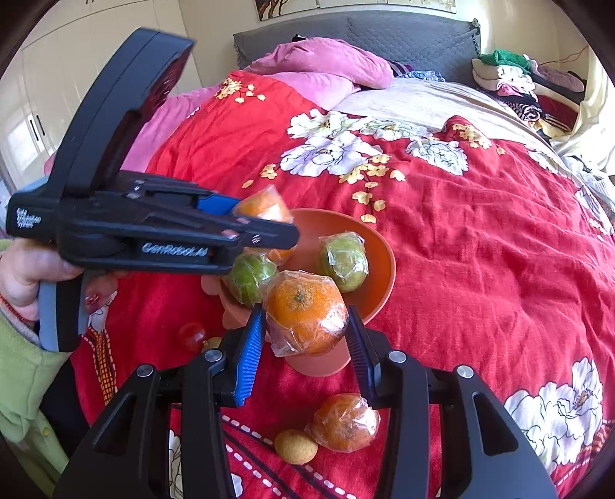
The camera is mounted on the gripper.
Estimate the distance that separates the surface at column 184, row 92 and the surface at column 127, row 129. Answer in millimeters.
2860
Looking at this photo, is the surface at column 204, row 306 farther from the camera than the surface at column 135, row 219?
Yes
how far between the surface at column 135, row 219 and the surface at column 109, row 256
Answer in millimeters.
18
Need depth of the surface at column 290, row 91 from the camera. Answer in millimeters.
438
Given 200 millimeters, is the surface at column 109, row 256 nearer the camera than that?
Yes
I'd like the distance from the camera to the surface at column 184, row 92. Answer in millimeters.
1936
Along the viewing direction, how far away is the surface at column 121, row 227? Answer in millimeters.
65
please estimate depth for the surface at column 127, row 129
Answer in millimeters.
68
